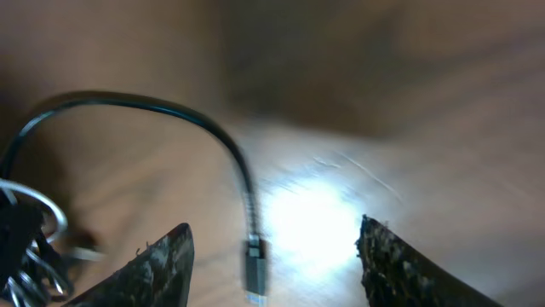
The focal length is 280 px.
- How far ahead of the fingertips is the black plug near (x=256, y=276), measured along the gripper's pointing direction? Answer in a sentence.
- Along the gripper's pointing direction, the black plug near (x=256, y=276) lies ahead of the fingertips by 5.3 centimeters.
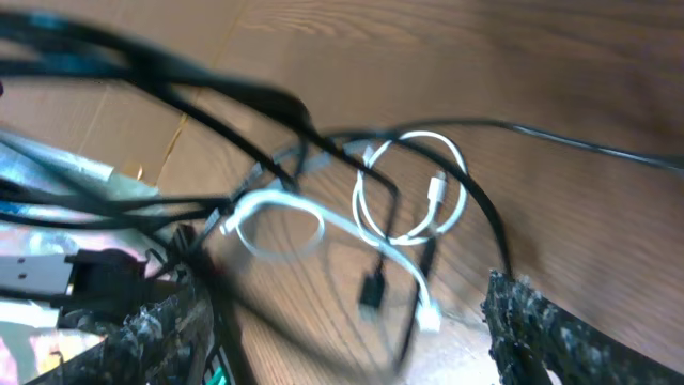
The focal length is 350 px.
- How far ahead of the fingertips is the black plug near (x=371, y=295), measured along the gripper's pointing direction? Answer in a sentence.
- Along the gripper's pointing direction, the black plug near (x=371, y=295) lies ahead of the fingertips by 15.1 centimeters.
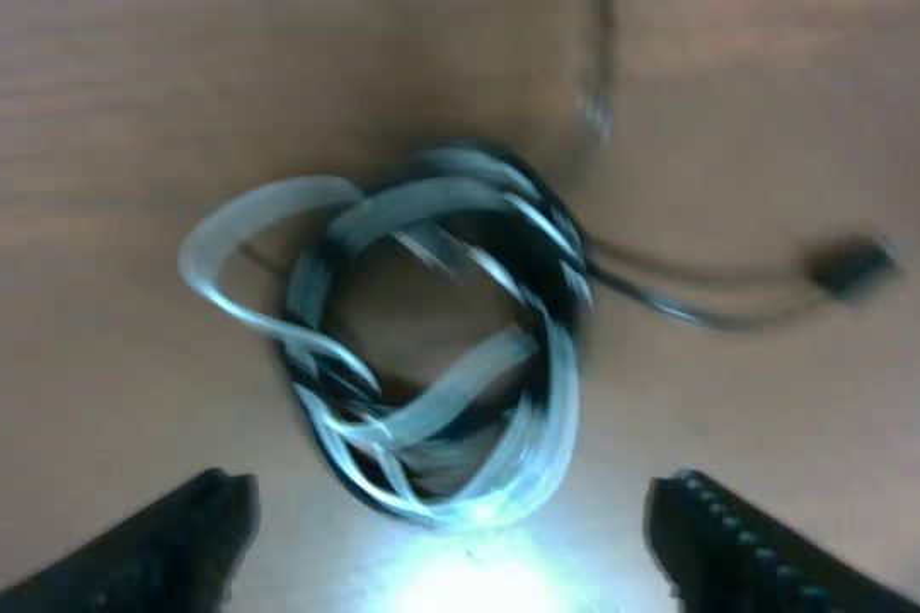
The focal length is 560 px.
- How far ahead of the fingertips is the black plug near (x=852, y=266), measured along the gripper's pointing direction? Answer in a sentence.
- Along the gripper's pointing direction, the black plug near (x=852, y=266) lies ahead of the fingertips by 12.6 centimeters.
